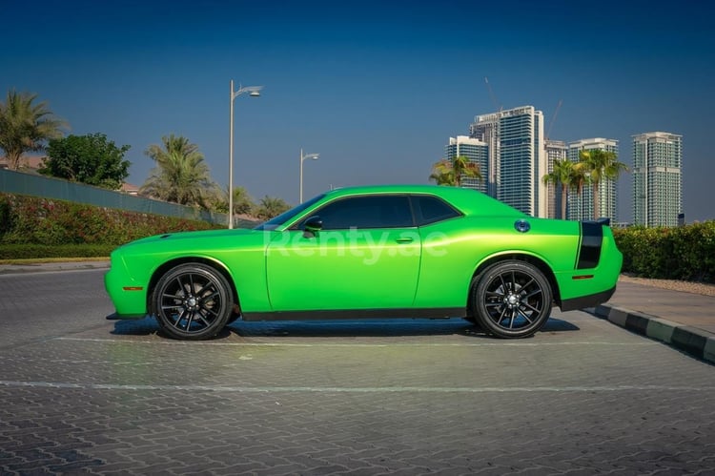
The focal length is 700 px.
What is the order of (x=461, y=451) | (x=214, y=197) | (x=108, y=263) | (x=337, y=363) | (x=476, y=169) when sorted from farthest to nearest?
1. (x=476, y=169)
2. (x=214, y=197)
3. (x=108, y=263)
4. (x=337, y=363)
5. (x=461, y=451)

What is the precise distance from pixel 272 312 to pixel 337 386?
2097 mm

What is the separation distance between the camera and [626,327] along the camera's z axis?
891cm

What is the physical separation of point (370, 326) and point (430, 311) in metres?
1.56

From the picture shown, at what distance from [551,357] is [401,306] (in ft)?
5.19

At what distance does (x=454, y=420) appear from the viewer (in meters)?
4.30

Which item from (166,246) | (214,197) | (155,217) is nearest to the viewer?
(166,246)

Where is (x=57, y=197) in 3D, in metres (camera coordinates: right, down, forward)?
(-13.52, -1.81, 31.56)

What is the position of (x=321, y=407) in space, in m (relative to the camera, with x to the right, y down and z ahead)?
(-0.23, 1.11, 4.59)

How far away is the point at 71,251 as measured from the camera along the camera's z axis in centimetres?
3033

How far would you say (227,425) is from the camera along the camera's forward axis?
13.5 ft

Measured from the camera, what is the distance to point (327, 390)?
5.11 meters

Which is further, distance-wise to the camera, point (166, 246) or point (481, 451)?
point (166, 246)

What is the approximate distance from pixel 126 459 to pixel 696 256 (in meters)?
14.8

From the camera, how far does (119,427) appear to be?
13.3ft

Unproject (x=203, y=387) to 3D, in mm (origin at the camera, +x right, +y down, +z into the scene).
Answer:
(-1135, 1104, 5160)

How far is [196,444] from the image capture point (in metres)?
3.73

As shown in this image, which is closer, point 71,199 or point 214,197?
point 71,199

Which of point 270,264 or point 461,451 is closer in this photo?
point 461,451

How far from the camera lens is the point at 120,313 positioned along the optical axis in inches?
289

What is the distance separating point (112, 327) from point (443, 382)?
4742 millimetres

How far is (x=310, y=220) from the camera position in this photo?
23.5 feet

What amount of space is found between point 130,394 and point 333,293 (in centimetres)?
266
